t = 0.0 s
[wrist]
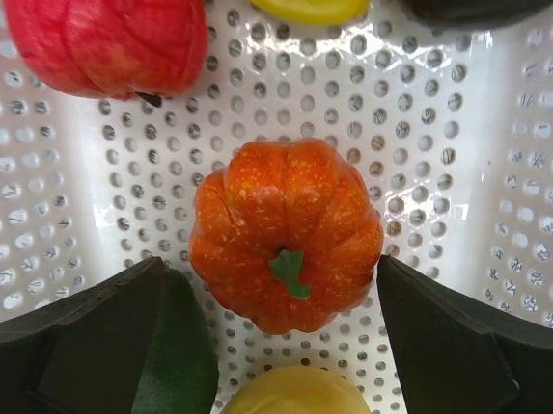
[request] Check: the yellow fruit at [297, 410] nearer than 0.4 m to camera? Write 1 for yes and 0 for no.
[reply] 1
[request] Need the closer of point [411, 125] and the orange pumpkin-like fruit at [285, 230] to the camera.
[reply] orange pumpkin-like fruit at [285, 230]
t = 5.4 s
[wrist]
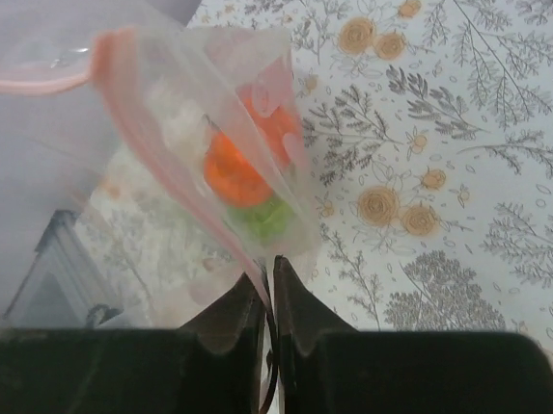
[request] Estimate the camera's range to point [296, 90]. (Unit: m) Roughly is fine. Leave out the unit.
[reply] 0.43
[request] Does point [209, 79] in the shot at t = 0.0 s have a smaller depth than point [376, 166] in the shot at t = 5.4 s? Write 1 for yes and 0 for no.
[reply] 1
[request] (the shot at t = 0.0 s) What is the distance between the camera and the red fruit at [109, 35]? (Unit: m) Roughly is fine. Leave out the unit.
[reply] 0.11
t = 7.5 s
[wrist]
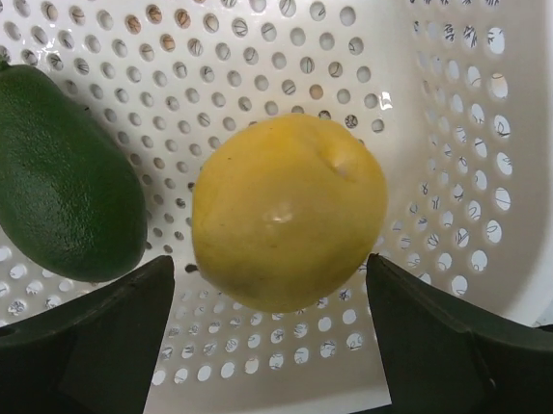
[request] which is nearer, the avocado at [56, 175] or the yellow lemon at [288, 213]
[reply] yellow lemon
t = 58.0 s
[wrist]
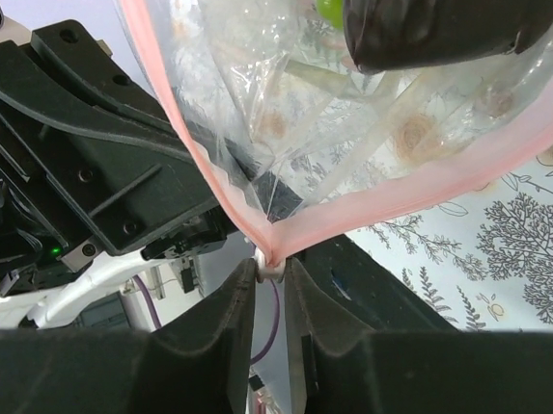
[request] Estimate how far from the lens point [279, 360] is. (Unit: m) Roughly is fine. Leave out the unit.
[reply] 0.62
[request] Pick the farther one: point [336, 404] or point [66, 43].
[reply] point [66, 43]
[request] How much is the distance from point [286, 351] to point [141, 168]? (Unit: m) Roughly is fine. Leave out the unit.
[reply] 0.50
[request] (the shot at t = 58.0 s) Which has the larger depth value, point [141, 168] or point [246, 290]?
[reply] point [141, 168]
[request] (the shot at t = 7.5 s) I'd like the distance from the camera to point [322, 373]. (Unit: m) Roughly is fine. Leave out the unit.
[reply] 0.15
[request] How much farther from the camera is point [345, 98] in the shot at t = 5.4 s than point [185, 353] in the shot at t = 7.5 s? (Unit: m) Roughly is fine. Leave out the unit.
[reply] 0.22
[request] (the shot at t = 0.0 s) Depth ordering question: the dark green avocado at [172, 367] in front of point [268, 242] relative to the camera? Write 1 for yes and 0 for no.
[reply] 0
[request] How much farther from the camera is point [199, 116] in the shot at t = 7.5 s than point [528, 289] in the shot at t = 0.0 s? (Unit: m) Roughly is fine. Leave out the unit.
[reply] 0.03
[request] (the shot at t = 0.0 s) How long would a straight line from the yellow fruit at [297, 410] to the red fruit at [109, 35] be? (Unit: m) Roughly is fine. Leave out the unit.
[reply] 0.16
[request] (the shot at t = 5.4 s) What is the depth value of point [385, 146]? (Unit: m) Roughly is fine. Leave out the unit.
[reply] 0.37
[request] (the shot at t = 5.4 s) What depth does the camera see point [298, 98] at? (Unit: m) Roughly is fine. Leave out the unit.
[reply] 0.43
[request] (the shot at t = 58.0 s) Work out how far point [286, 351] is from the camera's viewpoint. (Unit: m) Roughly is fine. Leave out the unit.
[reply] 0.58
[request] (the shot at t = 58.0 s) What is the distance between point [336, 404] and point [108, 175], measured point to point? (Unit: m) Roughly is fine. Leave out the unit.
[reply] 0.15
